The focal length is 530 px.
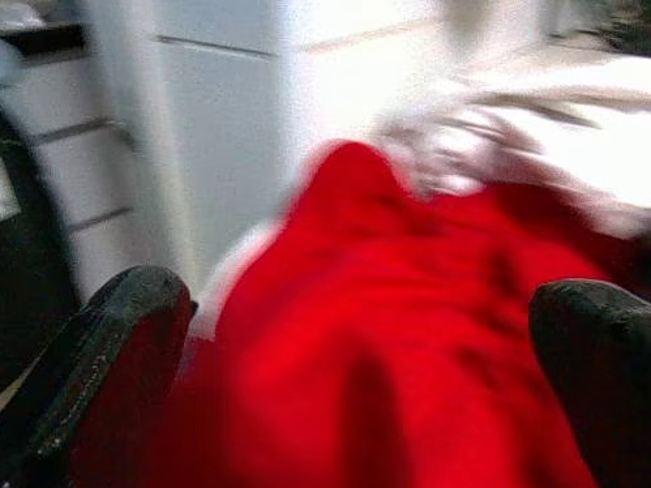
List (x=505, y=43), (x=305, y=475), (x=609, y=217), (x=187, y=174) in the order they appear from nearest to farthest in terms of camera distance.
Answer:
(x=305, y=475) → (x=609, y=217) → (x=187, y=174) → (x=505, y=43)

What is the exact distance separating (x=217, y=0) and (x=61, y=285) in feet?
0.983

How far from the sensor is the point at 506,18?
0.535 metres

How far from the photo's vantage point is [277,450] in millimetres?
186

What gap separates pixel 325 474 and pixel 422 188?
19.1 cm

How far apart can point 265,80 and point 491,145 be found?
151 millimetres

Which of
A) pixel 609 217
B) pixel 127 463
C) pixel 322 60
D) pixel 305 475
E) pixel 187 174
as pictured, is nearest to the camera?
pixel 127 463

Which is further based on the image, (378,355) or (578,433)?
(378,355)

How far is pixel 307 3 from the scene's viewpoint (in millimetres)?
332

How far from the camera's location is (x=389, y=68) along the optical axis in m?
0.416

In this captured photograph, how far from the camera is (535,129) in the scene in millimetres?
277

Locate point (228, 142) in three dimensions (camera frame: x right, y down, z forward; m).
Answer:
(-0.073, -0.076, 0.395)

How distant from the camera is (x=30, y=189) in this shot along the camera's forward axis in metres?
0.436

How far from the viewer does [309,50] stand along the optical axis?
1.140 ft

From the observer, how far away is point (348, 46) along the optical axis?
372mm

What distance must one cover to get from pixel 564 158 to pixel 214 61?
0.239m

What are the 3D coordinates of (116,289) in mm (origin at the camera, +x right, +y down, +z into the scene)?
(-34, 7, 84)

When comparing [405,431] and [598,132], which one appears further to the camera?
[598,132]

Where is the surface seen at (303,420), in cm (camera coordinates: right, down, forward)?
(-0.8, 6.5, 19.1)

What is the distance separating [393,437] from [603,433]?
11.1 centimetres

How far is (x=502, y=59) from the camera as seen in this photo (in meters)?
0.547

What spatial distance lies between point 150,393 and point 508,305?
0.650ft

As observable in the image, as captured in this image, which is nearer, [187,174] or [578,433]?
[578,433]
